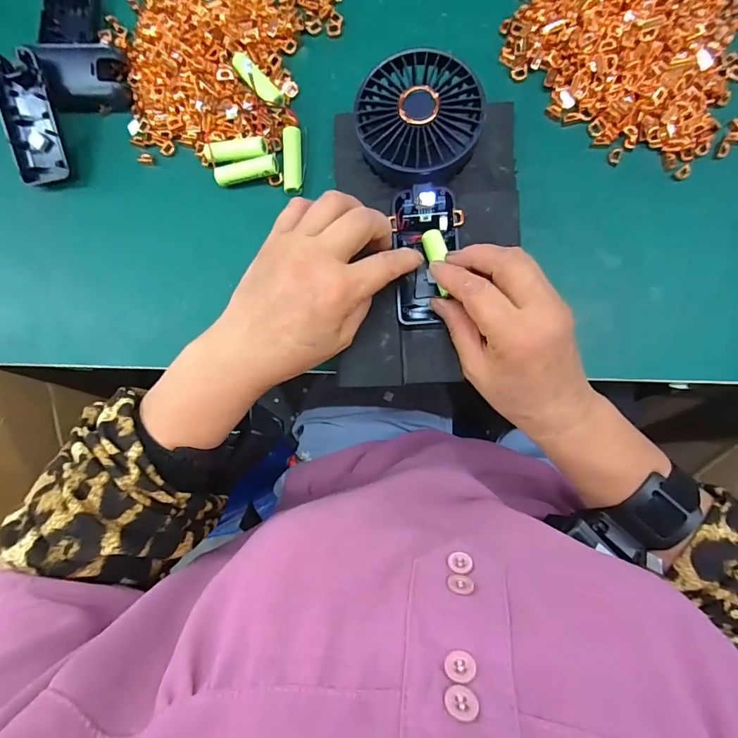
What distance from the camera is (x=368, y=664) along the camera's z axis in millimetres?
173

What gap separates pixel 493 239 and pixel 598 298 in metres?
0.096

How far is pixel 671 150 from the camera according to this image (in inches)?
12.47

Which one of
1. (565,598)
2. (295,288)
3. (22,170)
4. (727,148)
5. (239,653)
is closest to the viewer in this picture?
(239,653)

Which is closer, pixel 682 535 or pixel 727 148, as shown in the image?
pixel 682 535

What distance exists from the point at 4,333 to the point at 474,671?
1.404 feet

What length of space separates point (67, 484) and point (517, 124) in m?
0.396

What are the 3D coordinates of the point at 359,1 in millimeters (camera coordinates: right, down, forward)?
(-8, -297, 342)

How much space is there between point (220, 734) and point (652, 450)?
26.9cm

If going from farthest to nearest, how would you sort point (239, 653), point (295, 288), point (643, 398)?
point (643, 398) > point (295, 288) > point (239, 653)

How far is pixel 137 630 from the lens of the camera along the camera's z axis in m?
0.208

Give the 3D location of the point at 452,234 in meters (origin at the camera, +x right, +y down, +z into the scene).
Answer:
(0.058, -0.094, 0.297)

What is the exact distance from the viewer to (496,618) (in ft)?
0.624

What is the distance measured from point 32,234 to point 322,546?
0.359 metres

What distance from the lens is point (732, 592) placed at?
241mm

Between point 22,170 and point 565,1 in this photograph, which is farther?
point 22,170

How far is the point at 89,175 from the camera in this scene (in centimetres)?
36.4

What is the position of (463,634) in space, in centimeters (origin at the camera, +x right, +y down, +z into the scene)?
(4.1, 11.5, 18.4)

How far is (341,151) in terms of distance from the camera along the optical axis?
0.335 metres

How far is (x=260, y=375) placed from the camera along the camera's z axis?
9.86 inches

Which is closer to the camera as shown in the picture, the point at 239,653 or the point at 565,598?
the point at 239,653

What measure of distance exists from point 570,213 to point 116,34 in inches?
15.84

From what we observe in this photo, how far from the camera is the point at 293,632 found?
0.590 ft
